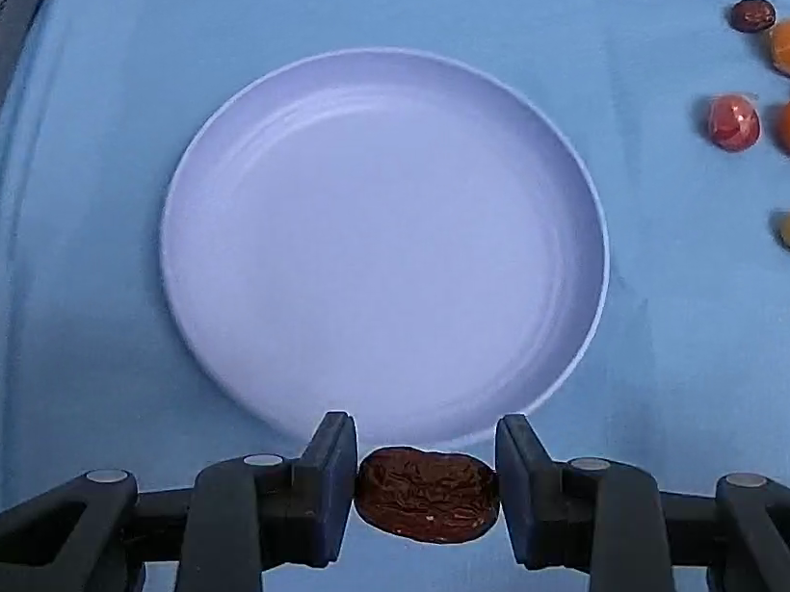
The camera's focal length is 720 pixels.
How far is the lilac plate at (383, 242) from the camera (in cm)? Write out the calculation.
Real size ~ 19.9 cm
Edges: (161, 248), (608, 248)
Size in pixels = 608 - 161 = 447 px
Distance = focal length * real size / size in pixels = 720 * 19.9 / 447 = 32.1 cm
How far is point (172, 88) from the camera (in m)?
0.351
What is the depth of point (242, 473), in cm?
9.7
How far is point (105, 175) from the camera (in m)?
0.323
